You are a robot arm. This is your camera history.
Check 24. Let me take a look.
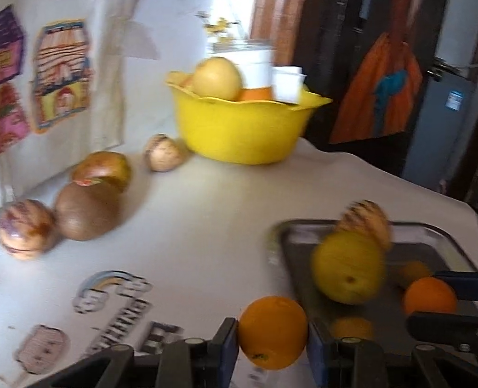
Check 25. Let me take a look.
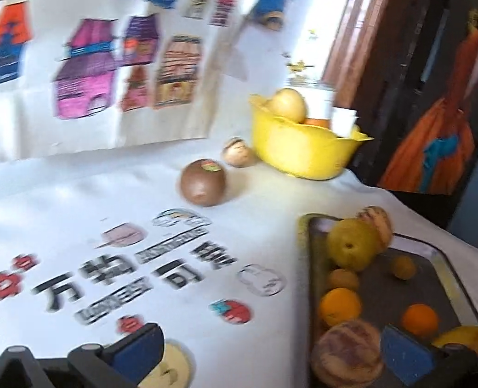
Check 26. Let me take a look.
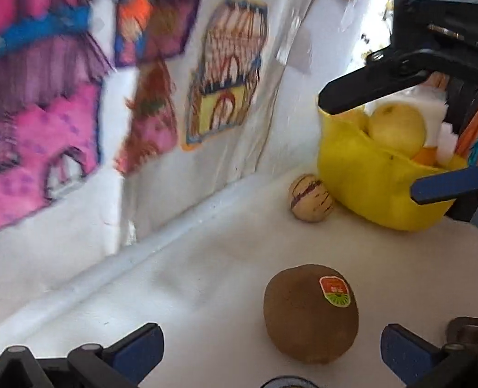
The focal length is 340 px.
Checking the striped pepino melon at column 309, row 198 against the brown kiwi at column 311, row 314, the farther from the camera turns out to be the striped pepino melon.
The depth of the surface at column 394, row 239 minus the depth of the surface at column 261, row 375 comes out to 172 mm.
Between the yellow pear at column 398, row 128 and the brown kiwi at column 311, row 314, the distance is 192 mm.
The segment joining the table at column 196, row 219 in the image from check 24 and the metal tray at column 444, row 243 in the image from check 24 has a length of 262 mm.
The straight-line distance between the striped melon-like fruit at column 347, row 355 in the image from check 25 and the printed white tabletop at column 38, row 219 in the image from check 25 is 292 mm.
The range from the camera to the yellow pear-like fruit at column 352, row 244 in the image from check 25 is 316 mm.
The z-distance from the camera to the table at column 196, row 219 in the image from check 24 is 331 mm.
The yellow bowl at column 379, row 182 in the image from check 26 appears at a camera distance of 317 mm.
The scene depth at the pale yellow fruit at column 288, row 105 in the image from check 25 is 488 mm.
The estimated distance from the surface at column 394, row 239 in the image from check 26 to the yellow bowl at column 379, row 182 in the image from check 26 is 75 mm.
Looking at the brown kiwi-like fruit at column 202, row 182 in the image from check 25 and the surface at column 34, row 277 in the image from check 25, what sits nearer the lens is the surface at column 34, row 277 in the image from check 25.
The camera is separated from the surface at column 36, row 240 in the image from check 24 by 235 mm.
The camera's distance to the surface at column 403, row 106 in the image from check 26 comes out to 277 mm.
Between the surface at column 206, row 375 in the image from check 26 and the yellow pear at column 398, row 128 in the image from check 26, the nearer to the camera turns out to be the surface at column 206, row 375 in the image from check 26.
